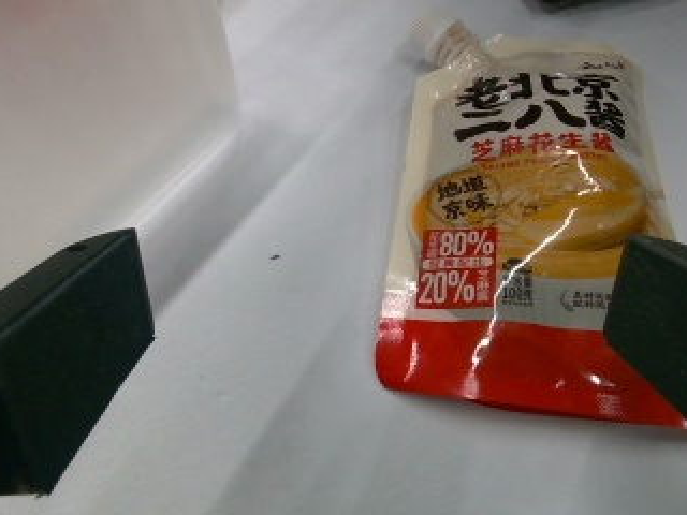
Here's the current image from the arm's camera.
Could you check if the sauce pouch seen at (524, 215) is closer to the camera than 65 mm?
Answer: No
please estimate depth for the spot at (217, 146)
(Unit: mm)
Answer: 201 mm
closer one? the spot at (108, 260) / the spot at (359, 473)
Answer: The spot at (108, 260)
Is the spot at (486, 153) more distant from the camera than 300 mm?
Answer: No
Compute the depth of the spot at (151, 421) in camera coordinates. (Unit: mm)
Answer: 139 mm
